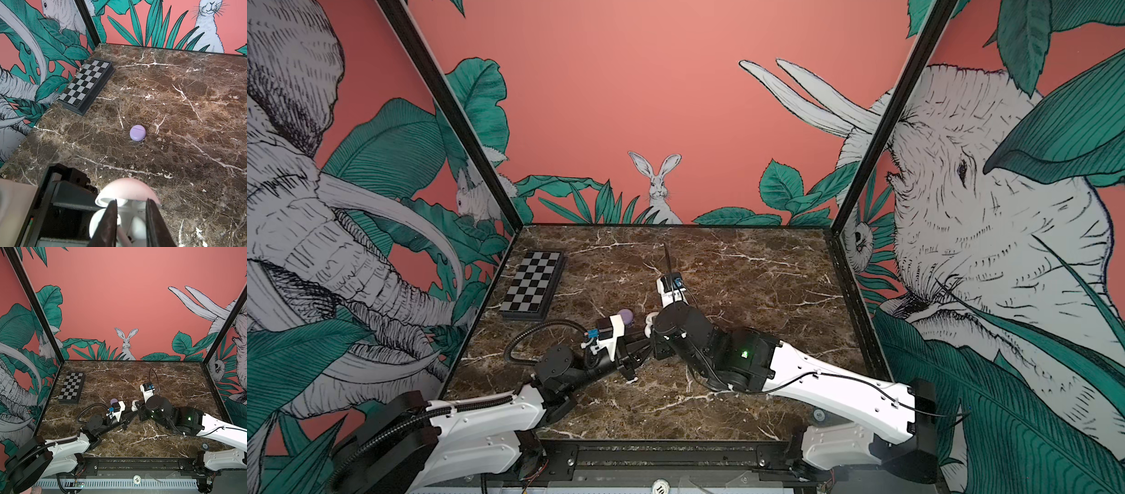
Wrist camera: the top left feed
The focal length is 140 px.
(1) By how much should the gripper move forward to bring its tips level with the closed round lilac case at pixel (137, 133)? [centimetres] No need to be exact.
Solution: about 30 cm
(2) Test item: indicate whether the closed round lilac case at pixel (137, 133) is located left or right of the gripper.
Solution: right
